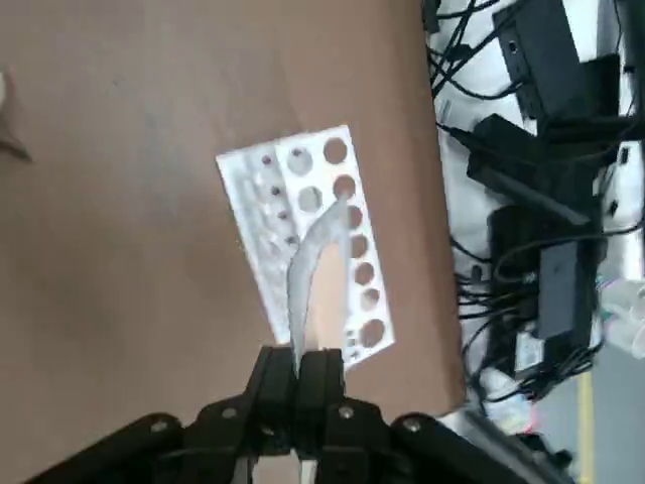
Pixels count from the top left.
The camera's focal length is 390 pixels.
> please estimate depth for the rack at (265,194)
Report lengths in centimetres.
about 40 centimeters
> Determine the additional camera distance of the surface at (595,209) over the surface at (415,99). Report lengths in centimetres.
about 8 centimeters
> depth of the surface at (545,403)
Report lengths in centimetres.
about 71 centimeters
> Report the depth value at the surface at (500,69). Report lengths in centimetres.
about 51 centimeters
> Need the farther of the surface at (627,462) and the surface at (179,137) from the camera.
the surface at (627,462)
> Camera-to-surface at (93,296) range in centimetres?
about 36 centimeters
